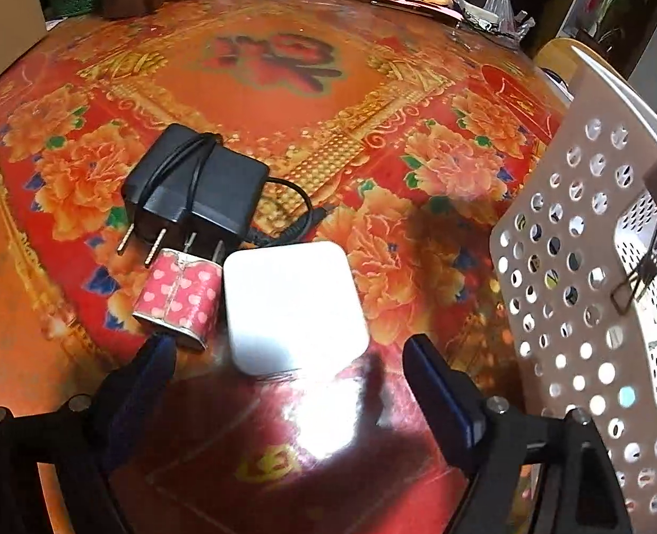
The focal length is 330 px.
the point at x=262, y=281 or the point at x=383, y=156 in front = the point at x=262, y=281
the point at x=324, y=159 camera range = 221 mm
distance camera to the point at x=40, y=195 = 161 mm
the point at x=545, y=211 to the point at x=188, y=62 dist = 321 mm
depth at the point at x=545, y=211 = 135 mm
depth of the point at x=325, y=439 = 141 mm
depth of the point at x=188, y=62 = 254 mm
